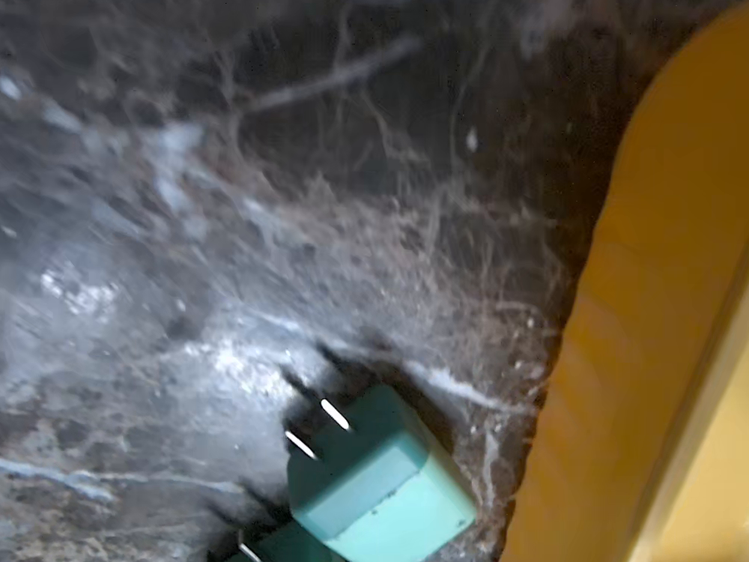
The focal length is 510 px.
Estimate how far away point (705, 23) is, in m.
0.132
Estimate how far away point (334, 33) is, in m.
0.114
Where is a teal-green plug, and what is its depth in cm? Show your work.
Position in the image: (382, 498)
Opposite edges: (325, 427), (426, 557)
Span in pixels = √((426 − 325)² + (557 − 427)²) = 165 px
Physical span ≈ 4.9 cm
Distance = focal length × physical span ÷ span in pixels = 510 × 4.9 ÷ 165 = 15.1 cm
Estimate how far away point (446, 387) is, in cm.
16.3
